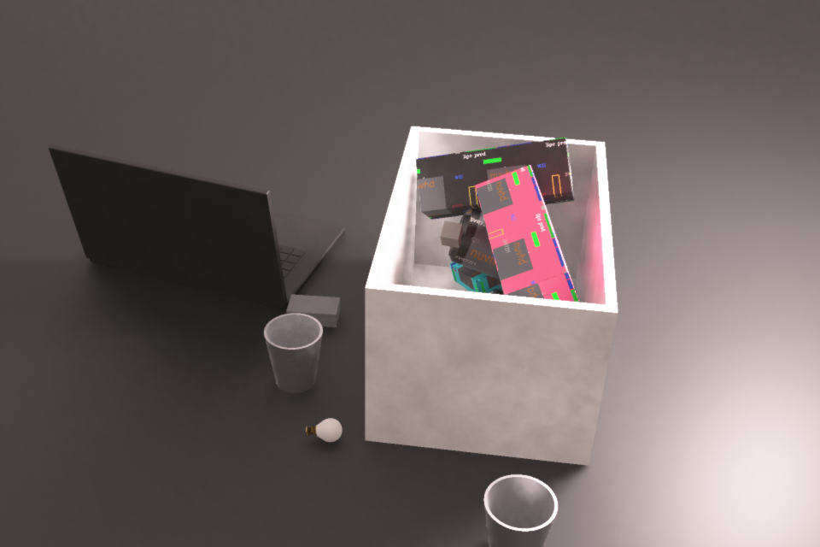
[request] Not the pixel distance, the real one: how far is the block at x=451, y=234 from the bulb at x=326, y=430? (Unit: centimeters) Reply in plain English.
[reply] I'd say 28 cm.
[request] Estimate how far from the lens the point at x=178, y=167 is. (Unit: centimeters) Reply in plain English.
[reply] It's about 166 cm away.
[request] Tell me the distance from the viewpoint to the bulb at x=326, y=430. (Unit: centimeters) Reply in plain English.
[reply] Maybe 112 cm.
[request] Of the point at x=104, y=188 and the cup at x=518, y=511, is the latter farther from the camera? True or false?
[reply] False
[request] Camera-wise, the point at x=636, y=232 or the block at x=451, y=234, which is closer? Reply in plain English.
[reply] Pretty sure it's the block at x=451, y=234.
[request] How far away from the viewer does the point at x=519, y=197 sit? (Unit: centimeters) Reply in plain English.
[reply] I'd estimate 113 cm.
